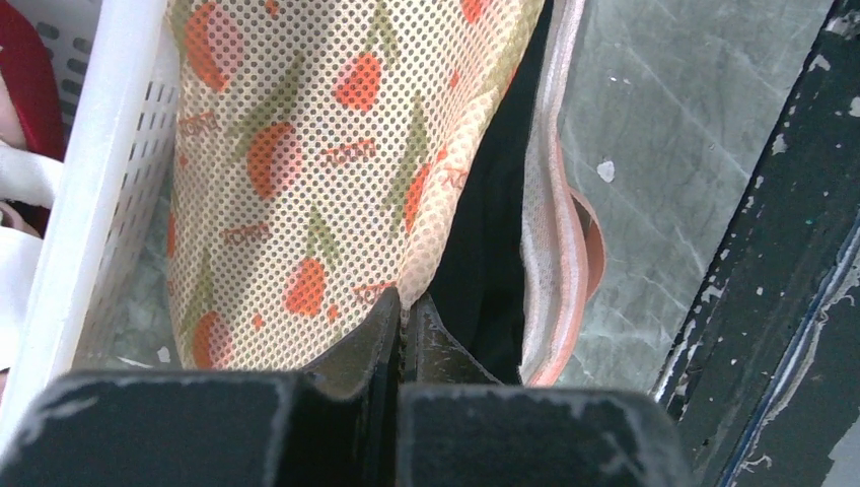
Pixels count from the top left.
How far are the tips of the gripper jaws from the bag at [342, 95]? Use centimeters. 8.0 cm.
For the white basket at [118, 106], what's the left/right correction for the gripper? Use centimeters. I'd say 6.9 cm to the left.
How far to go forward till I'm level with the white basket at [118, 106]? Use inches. Approx. 0.4 in.
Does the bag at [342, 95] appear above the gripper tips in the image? Yes.
